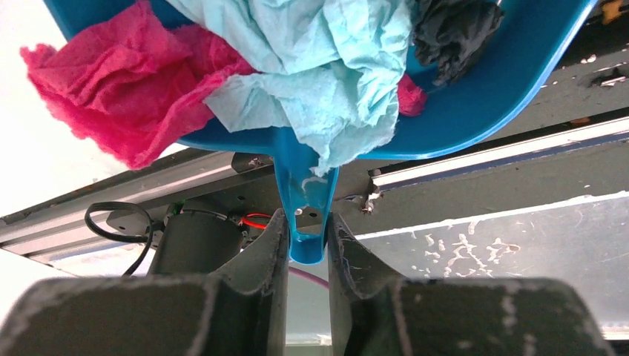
Which one is farther, camera-wise: the spot at pixel column 26, row 199 or the spot at pixel column 450, row 24? the spot at pixel column 26, row 199
How far from the spot at pixel column 306, row 330 is the spot at pixel column 26, row 199? about 0.476 m
depth from camera for the spot at pixel column 101, row 152 about 0.227 m
what is the distance from camera to the spot at pixel column 306, row 330 minus the distance to the spot at pixel column 21, row 196 about 0.311 m
Tell me if the spot at pixel column 532, row 251 is nearer to the camera than 0.2 m. Return a boolean. false
Tell me the distance from the camera to the spot at pixel column 222, row 116. about 0.085 m
